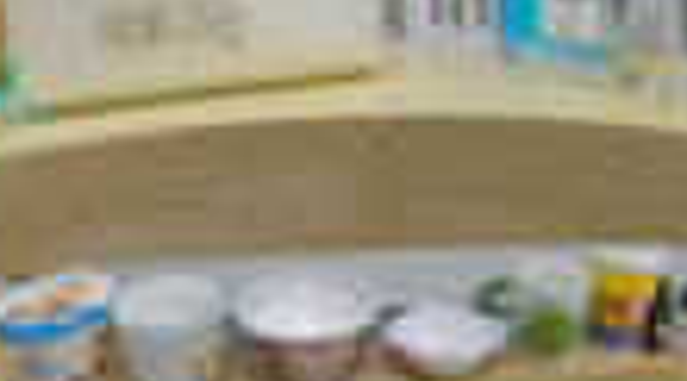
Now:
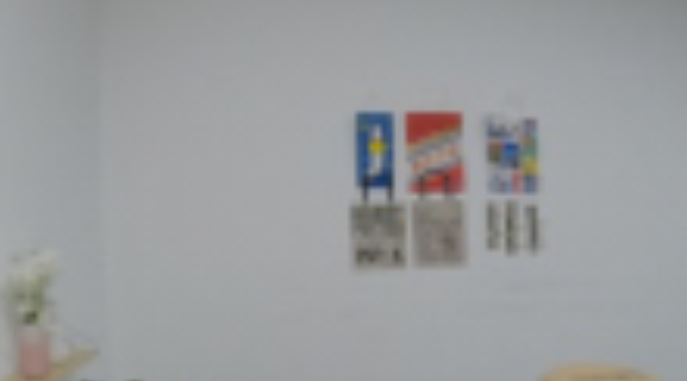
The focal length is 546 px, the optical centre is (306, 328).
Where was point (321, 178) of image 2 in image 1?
out of view
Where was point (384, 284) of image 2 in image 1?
hidden
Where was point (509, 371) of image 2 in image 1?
hidden
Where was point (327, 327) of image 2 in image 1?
hidden
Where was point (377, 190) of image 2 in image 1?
out of view
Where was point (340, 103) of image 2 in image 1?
out of view
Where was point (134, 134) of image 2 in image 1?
out of view
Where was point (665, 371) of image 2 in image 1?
hidden
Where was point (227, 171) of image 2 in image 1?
out of view
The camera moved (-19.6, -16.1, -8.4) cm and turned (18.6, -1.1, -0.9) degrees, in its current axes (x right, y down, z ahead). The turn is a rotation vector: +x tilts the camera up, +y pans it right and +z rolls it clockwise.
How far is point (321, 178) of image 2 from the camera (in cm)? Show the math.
Same point in image 1: out of view, so can't triangulate
Depth: about 187.2 cm
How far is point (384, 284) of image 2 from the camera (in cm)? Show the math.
Same point in image 1: hidden, so can't triangulate
Depth: about 193.5 cm
